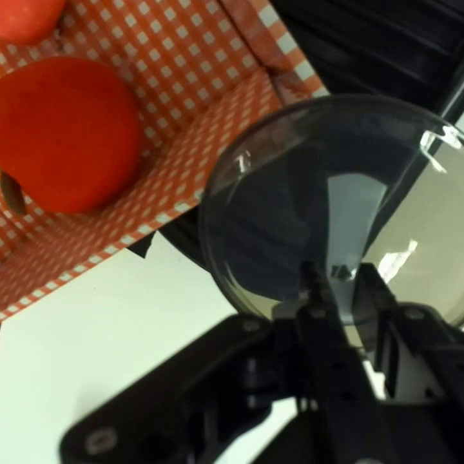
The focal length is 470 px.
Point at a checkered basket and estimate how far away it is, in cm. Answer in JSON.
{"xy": [189, 165], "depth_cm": 21.3}
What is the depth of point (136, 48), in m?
0.26
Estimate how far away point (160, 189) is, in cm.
21.8
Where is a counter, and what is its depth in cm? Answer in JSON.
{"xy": [117, 309], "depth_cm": 39.5}
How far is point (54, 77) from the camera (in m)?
0.22
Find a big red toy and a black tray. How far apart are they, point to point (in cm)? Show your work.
Big red toy: pixel (60, 135), depth ≈ 22.3 cm
Black tray: pixel (395, 46), depth ≈ 26.1 cm
Difference in the image plane ≈ 17.9 cm
Depth difference = 26.1 - 22.3 = 3.8 cm
Total distance = √(difference in the image plane² + depth difference²) = √(17.9² + 3.8²) = 18.3 cm
